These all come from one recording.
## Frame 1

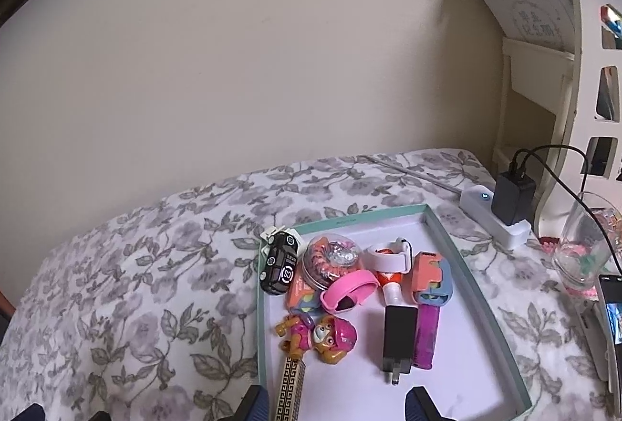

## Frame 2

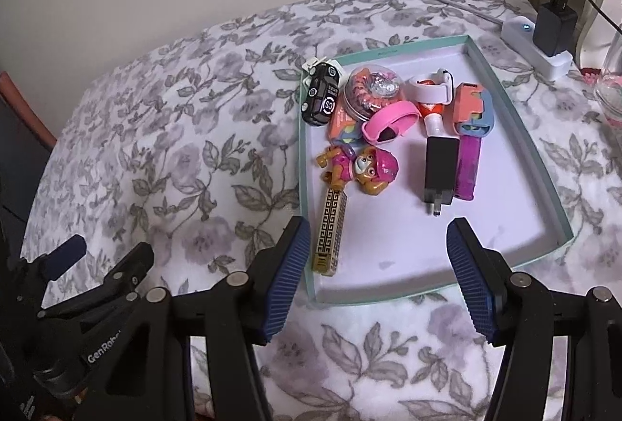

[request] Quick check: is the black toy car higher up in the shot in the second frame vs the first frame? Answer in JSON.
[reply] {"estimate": "yes"}
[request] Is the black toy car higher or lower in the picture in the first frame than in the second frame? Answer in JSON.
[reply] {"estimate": "lower"}
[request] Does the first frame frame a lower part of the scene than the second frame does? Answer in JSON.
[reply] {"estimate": "no"}
